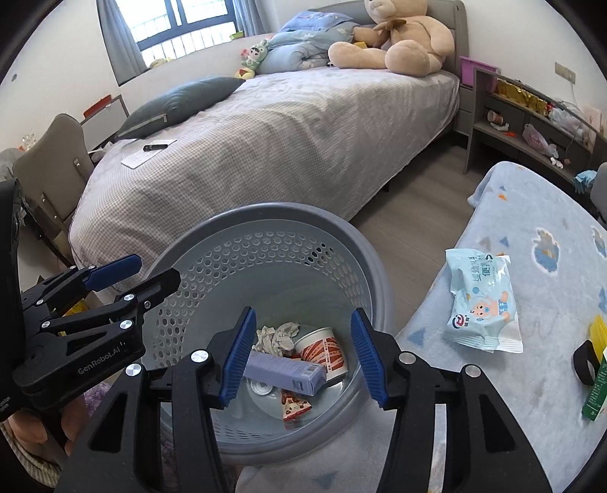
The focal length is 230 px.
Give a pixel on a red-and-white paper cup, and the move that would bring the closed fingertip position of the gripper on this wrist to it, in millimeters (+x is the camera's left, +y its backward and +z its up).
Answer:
[323,352], offset (-28, -202, -113)

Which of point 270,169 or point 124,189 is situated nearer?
point 124,189

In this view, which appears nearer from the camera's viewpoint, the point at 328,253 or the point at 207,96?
the point at 328,253

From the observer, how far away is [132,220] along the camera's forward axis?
13.23 inches

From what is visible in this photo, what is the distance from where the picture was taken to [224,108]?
1.756ft

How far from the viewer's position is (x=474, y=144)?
881mm

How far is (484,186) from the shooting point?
1.210 feet

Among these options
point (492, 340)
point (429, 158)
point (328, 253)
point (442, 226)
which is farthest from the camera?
point (429, 158)

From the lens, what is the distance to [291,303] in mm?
367

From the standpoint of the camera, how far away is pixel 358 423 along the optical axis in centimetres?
13.0

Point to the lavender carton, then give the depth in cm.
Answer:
[284,374], 31.6 cm

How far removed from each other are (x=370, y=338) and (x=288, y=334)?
0.329 m

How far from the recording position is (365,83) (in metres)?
0.552

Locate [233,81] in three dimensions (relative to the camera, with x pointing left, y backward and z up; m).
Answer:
(0.273, -0.683, 0.663)

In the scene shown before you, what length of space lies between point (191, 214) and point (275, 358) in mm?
301

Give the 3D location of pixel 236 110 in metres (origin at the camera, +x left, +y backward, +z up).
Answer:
(0.163, -0.470, 0.348)

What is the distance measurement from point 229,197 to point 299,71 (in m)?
1.219

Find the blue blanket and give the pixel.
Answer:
(531, 212)

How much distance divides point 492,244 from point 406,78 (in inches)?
33.05

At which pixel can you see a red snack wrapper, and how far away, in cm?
[293,408], 29.9 cm

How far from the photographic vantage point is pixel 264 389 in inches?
13.98
